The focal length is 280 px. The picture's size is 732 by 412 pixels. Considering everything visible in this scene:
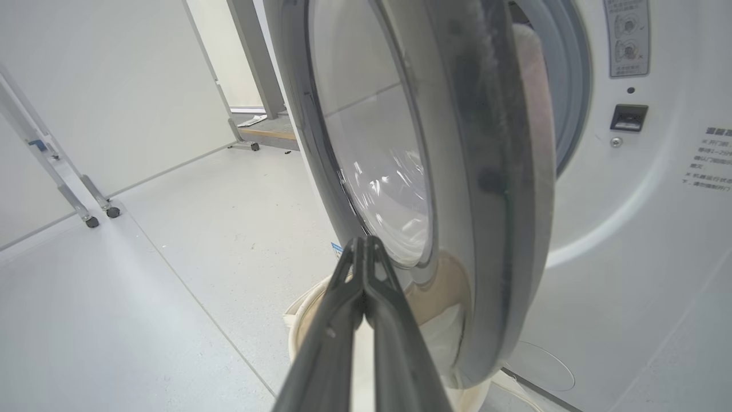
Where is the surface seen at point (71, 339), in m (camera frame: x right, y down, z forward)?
(-0.893, 0.411, 0.814)

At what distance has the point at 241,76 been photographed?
243.7cm

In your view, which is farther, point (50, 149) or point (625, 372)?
point (50, 149)

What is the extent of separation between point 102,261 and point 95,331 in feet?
1.516

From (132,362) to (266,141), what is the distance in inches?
68.96

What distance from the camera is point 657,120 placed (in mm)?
219

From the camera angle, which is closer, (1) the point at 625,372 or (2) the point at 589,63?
(2) the point at 589,63

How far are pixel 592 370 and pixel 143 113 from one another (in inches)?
96.23

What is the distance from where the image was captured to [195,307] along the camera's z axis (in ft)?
2.764

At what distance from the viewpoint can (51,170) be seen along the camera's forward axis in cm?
150.7

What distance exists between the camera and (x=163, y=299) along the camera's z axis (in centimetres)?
89.7

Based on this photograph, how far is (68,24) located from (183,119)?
2.492ft

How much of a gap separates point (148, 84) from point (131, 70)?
112 millimetres

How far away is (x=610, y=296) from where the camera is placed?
304mm

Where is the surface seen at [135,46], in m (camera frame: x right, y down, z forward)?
(-1.430, -1.001, 1.700)

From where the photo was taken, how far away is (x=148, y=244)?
1230 mm

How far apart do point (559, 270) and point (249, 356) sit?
66.8 cm

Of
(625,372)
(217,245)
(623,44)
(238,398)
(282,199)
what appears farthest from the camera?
(282,199)

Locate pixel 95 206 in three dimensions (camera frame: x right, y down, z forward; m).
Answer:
(-1.702, 0.009, 1.732)

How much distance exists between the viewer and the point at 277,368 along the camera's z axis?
625 mm

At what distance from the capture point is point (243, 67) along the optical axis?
2.357 meters

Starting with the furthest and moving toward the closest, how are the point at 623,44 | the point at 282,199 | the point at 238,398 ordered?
the point at 282,199 > the point at 238,398 > the point at 623,44

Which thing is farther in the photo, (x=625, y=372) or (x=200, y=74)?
(x=200, y=74)
